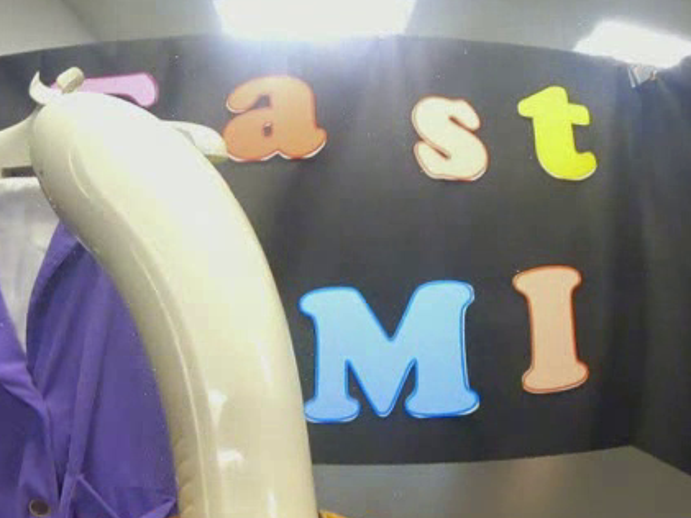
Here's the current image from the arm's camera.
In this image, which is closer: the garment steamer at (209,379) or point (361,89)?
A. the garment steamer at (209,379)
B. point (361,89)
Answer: A
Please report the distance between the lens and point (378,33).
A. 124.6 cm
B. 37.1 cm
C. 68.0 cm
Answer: A
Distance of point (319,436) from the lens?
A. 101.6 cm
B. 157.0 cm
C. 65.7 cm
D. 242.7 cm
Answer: A
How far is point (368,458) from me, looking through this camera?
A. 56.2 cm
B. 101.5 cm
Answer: B
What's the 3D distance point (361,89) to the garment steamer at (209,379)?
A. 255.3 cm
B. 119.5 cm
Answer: B
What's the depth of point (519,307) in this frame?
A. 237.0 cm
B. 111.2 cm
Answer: B
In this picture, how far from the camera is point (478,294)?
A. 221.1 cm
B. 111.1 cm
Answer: B
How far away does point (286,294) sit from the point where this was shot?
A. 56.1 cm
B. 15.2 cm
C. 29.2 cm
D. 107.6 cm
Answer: D
